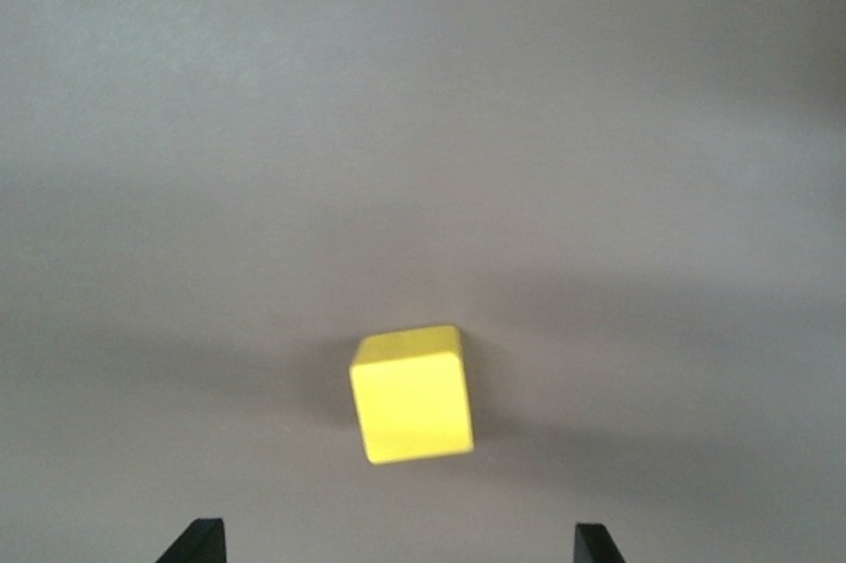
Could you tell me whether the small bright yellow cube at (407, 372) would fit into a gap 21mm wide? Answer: no
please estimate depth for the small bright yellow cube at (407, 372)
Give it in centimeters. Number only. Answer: 26.6
